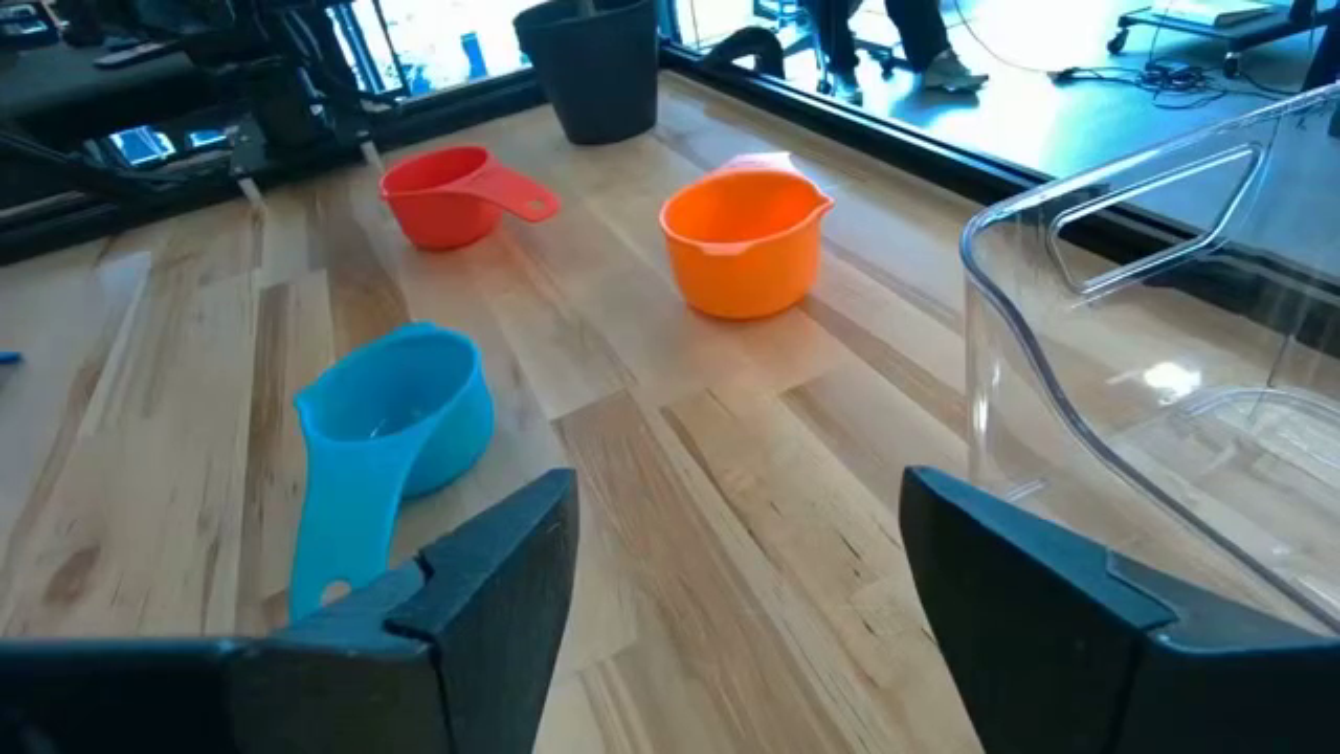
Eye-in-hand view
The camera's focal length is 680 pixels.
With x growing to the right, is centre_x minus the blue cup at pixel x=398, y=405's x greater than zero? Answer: yes
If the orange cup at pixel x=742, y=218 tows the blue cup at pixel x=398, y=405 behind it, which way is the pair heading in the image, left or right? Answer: right
